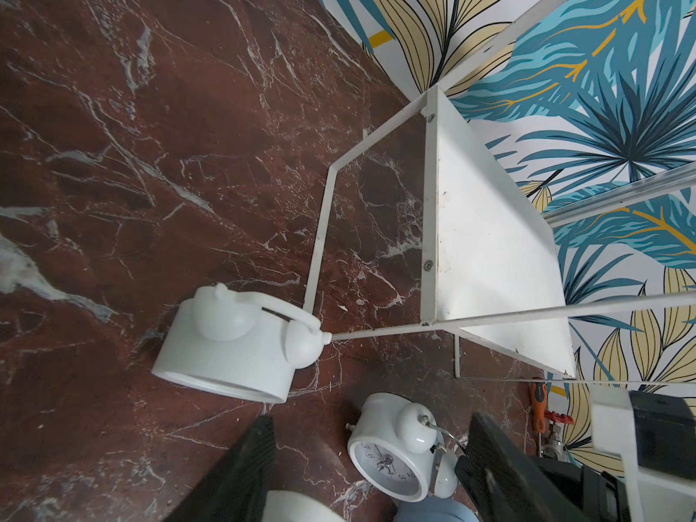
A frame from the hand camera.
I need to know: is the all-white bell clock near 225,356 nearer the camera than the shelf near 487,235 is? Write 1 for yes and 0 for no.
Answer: 1
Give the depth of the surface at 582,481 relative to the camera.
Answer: ~19.3 cm
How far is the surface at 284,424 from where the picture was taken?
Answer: ~26.8 cm
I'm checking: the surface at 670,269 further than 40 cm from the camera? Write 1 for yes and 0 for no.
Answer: 1
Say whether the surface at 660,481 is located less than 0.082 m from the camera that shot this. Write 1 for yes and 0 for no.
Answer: 0
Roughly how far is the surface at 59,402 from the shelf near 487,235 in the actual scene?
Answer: ~31.9 cm
